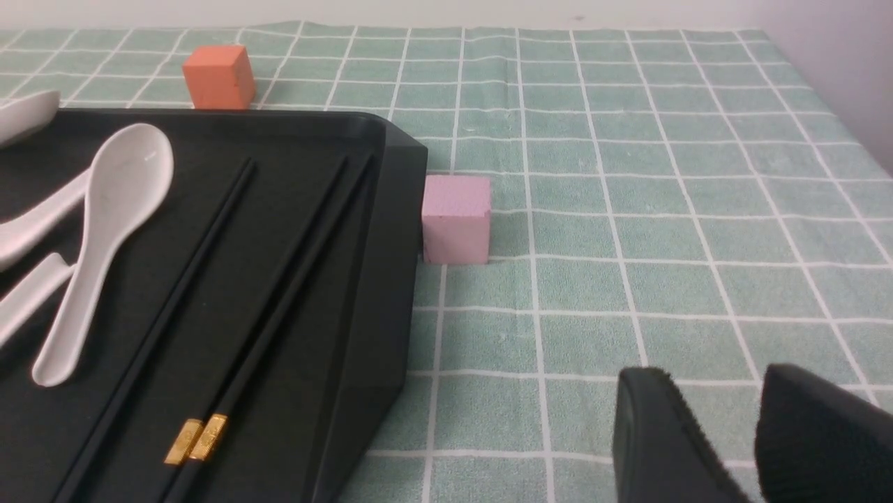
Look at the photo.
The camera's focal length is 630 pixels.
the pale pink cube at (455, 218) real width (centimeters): 3.6
